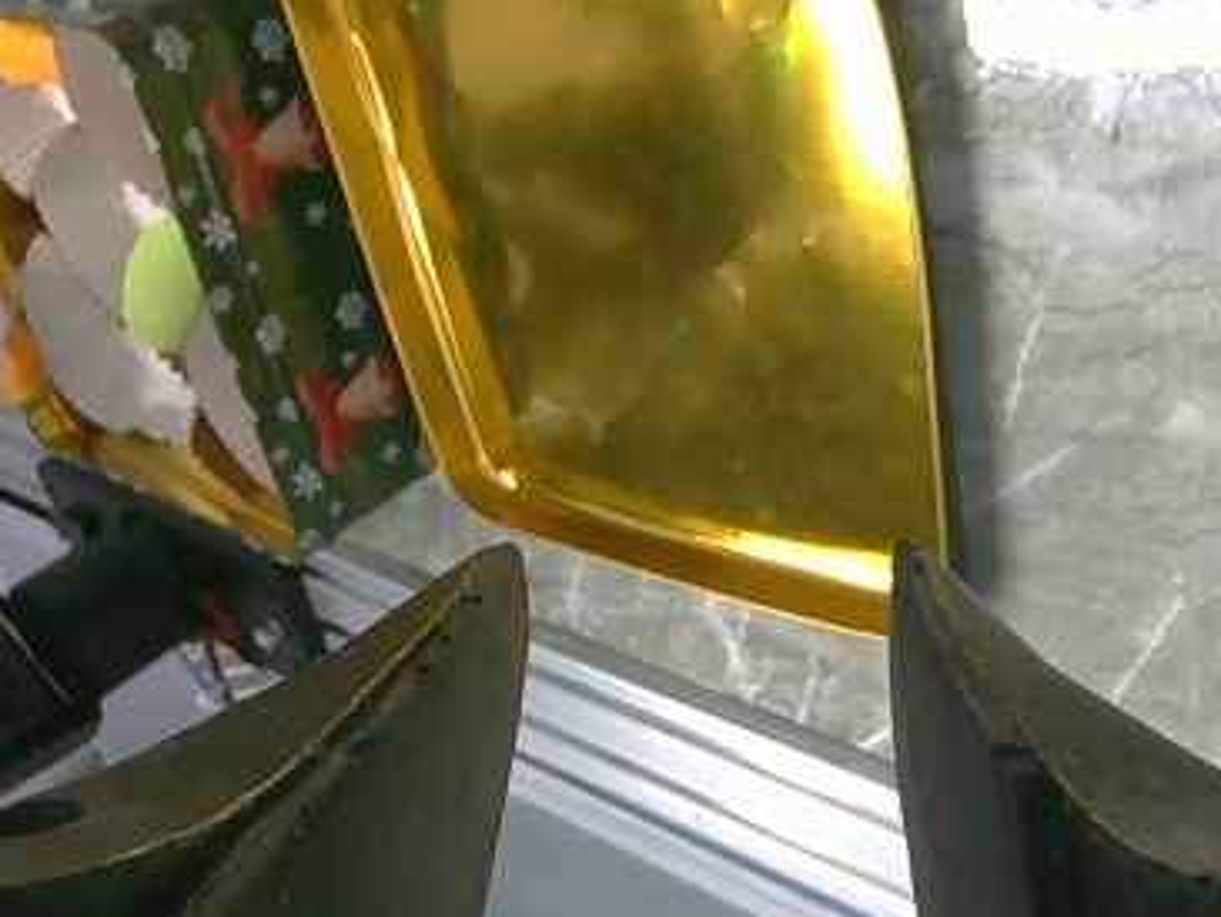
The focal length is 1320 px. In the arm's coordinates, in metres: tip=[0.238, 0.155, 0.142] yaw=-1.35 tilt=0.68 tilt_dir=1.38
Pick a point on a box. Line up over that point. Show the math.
Box: pixel (289, 322)
Going straight down, the gripper lands at: (1163, 173)
Offset right in the picture ≈ -0.226 m
Offset up in the picture ≈ -0.093 m
Picture right, in the arm's axes = (cos(yaw), sin(yaw)) = (cos(-1.35), sin(-1.35)) = (0.219, -0.976)
Picture up, in the arm's axes = (-sin(yaw), cos(yaw)) = (0.976, 0.219)
Move = offset right × picture right + offset up × picture up = -0.226 × (0.219, -0.976) + (-0.093) × (0.976, 0.219) = (-0.140, 0.200) m
New position = tip + move = (0.238, 0.155) + (-0.140, 0.200) = (0.098, 0.355) m
Distance to move = √((-0.140)² + 0.200²) = 0.244 m
Already lined up (within 0.02 m)? 0.244 ≥ 0.02, so no
